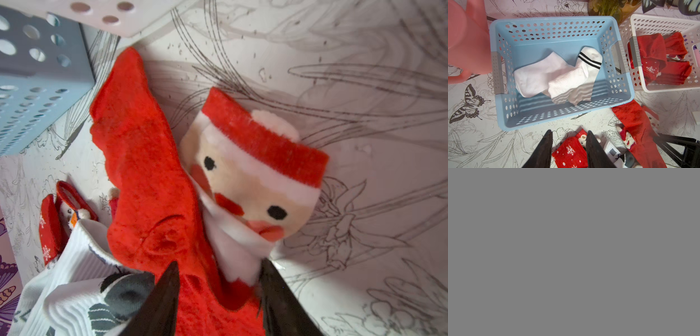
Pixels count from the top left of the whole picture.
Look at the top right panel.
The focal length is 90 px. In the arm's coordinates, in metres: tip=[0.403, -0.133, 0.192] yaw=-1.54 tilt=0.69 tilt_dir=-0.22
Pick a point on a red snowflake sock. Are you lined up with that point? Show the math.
Red snowflake sock: at (569, 153)
Where the gripper would land if lowered straight down: (560, 119)
Error right in the image: about 0.031 m
Error up in the image: about -0.086 m
Image right, in the arm's axes = (cos(yaw), sin(yaw)) = (cos(-1.54), sin(-1.54)) = (0.031, -1.000)
Image up, in the arm's axes = (-sin(yaw), cos(yaw)) = (1.000, 0.031)
Move = error right * image right + error up * image up = 0.031 * (0.031, -1.000) + (-0.086) * (1.000, 0.031) = (-0.085, -0.034) m
New position = tip + move = (0.403, -0.133) + (-0.085, -0.034) = (0.318, -0.167) m
Distance to move = sqrt((-0.085)^2 + (-0.034)^2) = 0.092 m
Lined up (within 0.02 m)? 0.092 >= 0.02, so no
